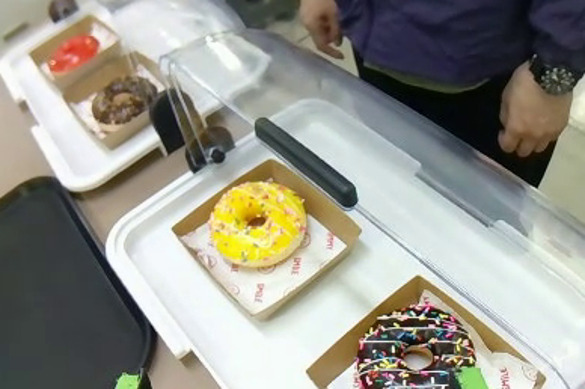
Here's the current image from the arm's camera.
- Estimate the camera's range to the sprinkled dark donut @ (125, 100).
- 67.8 cm
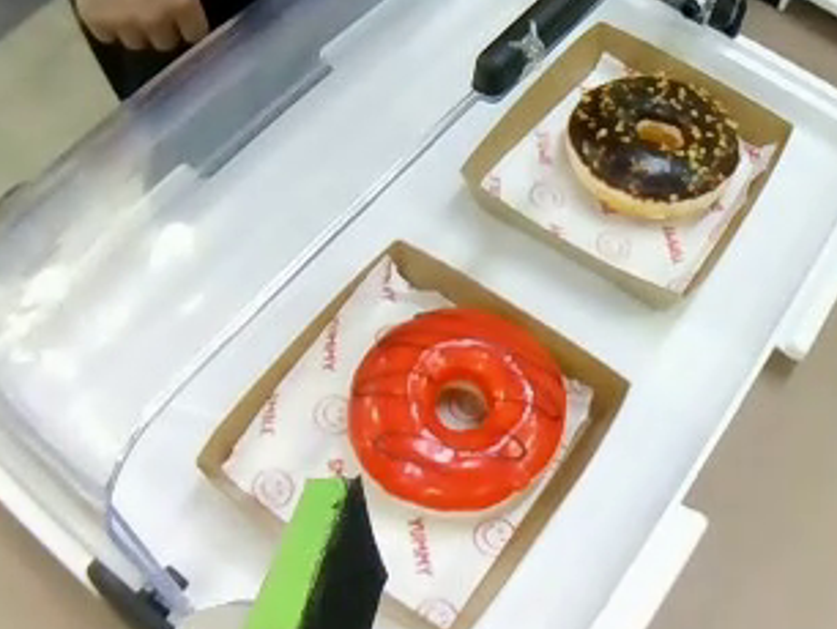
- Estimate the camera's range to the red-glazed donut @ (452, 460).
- 39.4 cm
